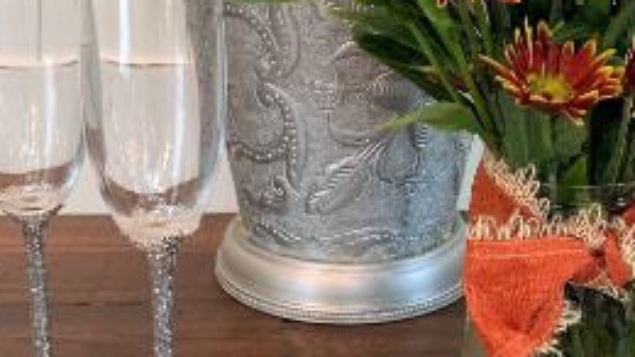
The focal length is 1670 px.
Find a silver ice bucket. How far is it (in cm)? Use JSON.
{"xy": [323, 155], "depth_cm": 82.5}
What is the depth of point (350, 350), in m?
0.807
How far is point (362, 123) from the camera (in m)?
0.820
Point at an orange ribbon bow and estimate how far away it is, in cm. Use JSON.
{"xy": [589, 260], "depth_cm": 65.7}
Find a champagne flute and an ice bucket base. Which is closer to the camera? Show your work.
Champagne flute: pixel (25, 130), depth ≈ 74.0 cm
Ice bucket base: pixel (338, 282), depth ≈ 83.8 cm
Comparison: 74.0 < 83.8
Closer to the camera: champagne flute
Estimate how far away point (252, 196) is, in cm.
85.0
